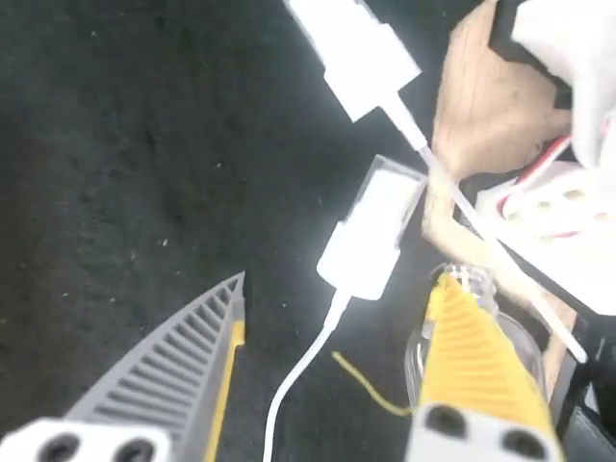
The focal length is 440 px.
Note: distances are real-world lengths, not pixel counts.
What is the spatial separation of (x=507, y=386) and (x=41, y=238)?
6.37 inches

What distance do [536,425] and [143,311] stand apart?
0.451 feet

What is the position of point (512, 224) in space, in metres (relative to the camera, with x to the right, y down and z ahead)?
(0.067, -0.001, 0.137)

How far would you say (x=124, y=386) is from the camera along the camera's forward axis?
3.35 inches

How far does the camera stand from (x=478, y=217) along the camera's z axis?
0.15m

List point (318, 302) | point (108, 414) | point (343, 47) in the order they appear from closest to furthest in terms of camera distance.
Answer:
point (108, 414) → point (343, 47) → point (318, 302)

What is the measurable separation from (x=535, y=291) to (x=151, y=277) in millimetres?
141

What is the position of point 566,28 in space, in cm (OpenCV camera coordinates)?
(7.2, -5.3, 11.7)

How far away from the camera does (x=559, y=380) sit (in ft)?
0.54

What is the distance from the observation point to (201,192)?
6.19 inches

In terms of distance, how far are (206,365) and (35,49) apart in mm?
130

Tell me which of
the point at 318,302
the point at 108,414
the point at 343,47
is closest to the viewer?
the point at 108,414

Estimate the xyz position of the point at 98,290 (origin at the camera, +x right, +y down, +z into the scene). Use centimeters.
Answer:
(-7.6, 2.5, 16.9)

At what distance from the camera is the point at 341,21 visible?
5.12 inches

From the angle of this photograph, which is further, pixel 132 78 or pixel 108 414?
pixel 132 78

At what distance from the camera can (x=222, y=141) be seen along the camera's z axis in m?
0.15

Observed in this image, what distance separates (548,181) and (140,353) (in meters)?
0.12

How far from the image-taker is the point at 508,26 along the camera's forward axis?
0.14 metres

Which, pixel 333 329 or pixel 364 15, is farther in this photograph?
pixel 333 329

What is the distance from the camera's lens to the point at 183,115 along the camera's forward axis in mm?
153

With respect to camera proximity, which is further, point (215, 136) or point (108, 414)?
point (215, 136)

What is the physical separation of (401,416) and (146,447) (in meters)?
0.13

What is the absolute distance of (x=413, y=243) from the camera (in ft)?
0.51
